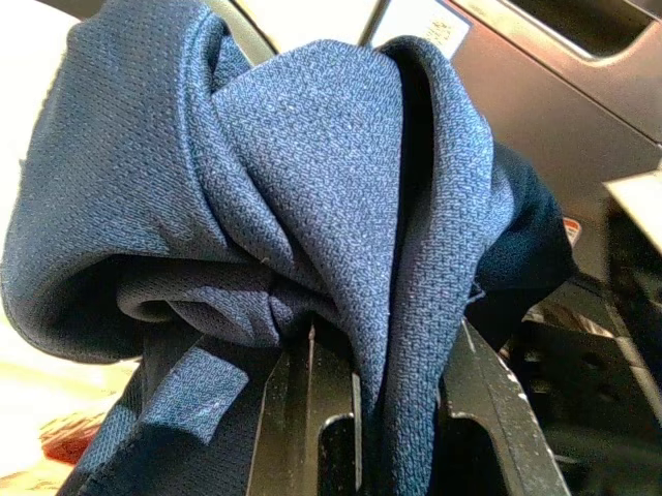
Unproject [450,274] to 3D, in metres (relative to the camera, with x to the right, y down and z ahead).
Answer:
(0.022, 0.004, 0.072)

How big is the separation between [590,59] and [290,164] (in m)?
0.223

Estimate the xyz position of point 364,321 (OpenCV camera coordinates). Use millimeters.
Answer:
(6, 13, 73)

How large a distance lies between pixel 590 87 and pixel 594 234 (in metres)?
0.084

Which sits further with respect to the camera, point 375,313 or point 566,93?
point 566,93

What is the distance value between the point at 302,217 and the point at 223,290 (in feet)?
0.090

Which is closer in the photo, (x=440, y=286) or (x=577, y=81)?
(x=440, y=286)

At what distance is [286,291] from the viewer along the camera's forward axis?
87mm

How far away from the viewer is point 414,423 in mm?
70

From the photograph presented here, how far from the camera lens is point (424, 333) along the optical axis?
7.1cm

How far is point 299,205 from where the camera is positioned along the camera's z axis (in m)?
0.072

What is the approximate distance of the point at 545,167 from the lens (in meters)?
0.241

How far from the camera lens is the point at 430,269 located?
72 mm

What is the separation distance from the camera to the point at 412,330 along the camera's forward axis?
7.1cm

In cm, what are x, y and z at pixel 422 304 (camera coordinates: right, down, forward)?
(1.7, 0.9, 7.2)

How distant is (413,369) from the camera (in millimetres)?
71

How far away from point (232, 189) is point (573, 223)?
0.787 ft

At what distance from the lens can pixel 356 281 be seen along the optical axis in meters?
0.073

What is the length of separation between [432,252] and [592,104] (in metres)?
0.211

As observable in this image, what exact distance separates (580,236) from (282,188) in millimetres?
236
